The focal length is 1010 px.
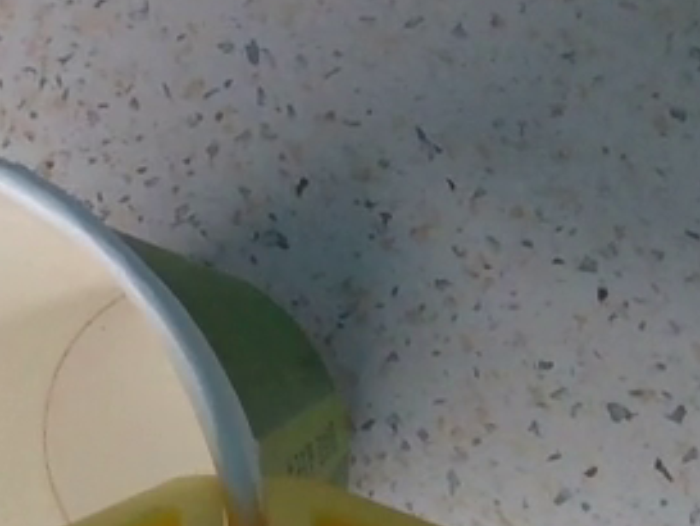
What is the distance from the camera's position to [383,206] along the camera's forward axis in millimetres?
198

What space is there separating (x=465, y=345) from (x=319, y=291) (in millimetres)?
30

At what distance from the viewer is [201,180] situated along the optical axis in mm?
205

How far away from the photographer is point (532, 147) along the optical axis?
0.632 ft

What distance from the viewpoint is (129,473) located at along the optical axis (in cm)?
20.1

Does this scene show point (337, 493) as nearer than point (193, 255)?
Yes

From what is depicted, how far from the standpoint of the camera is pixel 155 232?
20.7 centimetres

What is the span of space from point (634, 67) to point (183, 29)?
0.09 metres

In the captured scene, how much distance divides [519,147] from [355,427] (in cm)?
6.2

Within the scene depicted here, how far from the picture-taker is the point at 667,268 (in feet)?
0.62

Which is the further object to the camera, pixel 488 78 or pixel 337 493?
pixel 488 78

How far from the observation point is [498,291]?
194 mm

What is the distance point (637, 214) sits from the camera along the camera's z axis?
0.620ft

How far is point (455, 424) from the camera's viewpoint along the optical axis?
19.6cm

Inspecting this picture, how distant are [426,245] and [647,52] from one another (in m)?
0.05

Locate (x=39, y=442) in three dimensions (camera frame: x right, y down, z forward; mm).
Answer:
(-61, 35, 197)

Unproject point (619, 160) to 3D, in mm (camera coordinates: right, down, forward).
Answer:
(49, -19, 189)

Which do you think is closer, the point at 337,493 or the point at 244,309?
the point at 337,493

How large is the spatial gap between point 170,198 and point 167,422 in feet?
0.15

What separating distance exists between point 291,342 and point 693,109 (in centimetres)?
8.5

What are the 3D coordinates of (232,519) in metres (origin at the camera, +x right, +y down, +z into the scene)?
(-0.010, 0.021, 0.087)
